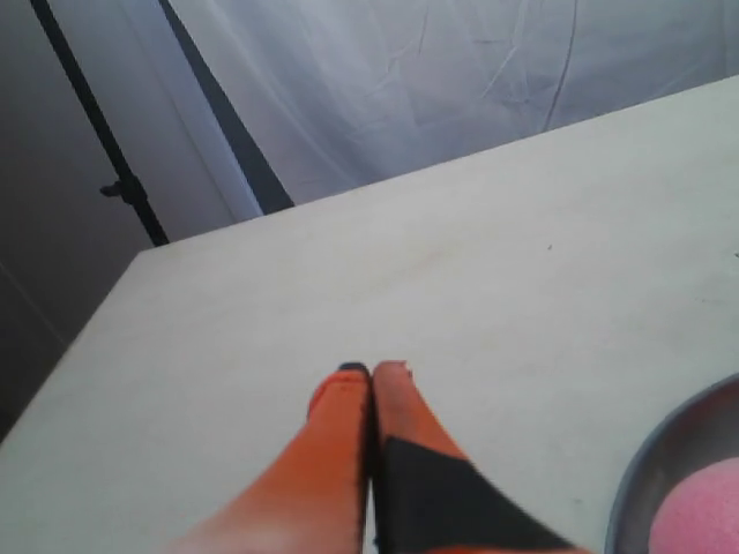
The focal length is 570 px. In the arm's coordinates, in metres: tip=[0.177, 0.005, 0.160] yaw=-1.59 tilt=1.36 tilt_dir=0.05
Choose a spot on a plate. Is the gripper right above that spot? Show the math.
Plate: pixel (643, 486)
Going straight down, the gripper lands: below the picture
Offset right in the picture ≈ 0.076 m
Offset up in the picture ≈ 0.076 m
Picture right, in the arm's axes = (cos(yaw), sin(yaw)) = (cos(-1.59), sin(-1.59)) = (-0.019, -1.000)
Picture up, in the arm's axes = (-sin(yaw), cos(yaw)) = (1.000, -0.019)
Move = offset right × picture right + offset up × picture up = 0.076 × (-0.019, -1.000) + 0.076 × (1.000, -0.019) = (0.075, -0.077) m
Goal = tip + move = (0.177, 0.005) + (0.075, -0.077) = (0.252, -0.072) m
Distance to move = √(0.075² + (-0.077)²) = 0.107 m
Lined up (within 0.02 m)? 0.107 ≥ 0.02, so no
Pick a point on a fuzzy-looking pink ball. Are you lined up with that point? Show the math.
Fuzzy-looking pink ball: pixel (707, 523)
Going straight down, the gripper lands: below the picture
Offset right in the picture ≈ 0.087 m
Offset up in the picture ≈ 0.042 m
Picture right, in the arm's axes = (cos(yaw), sin(yaw)) = (cos(-1.59), sin(-1.59)) = (-0.019, -1.000)
Picture up, in the arm's axes = (-sin(yaw), cos(yaw)) = (1.000, -0.019)
Move = offset right × picture right + offset up × picture up = 0.087 × (-0.019, -1.000) + 0.042 × (1.000, -0.019) = (0.040, -0.088) m
Goal = tip + move = (0.177, 0.005) + (0.040, -0.088) = (0.217, -0.083) m
Distance to move = √(0.040² + (-0.088)²) = 0.097 m
Lined up (within 0.02 m)? 0.097 ≥ 0.02, so no
